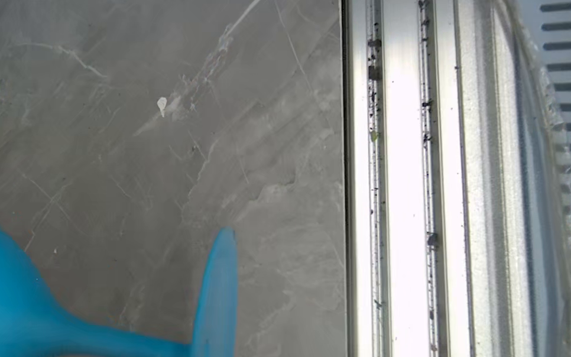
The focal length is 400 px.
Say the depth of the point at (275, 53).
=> Approximately 27.7 cm.
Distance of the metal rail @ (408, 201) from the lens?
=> 26.5 cm.
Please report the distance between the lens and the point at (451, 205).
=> Roughly 26.4 cm from the viewpoint.
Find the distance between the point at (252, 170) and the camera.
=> The depth is 26.6 cm.
